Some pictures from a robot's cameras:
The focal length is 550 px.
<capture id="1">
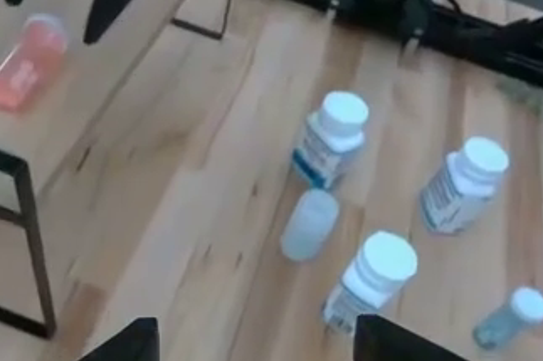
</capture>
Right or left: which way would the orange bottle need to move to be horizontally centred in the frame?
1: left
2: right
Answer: 2: right
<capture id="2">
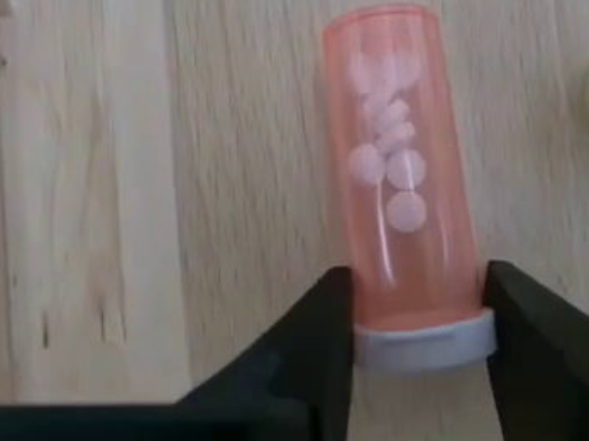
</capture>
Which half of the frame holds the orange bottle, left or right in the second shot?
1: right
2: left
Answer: 1: right
